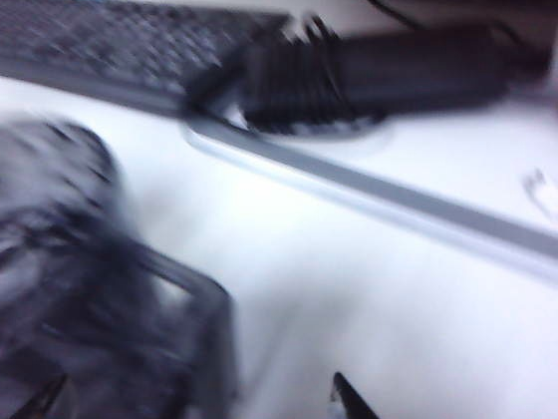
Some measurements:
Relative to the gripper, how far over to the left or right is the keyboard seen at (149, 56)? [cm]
6.8 centimeters to the left.
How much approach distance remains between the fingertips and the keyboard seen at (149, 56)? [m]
About 0.285 meters.
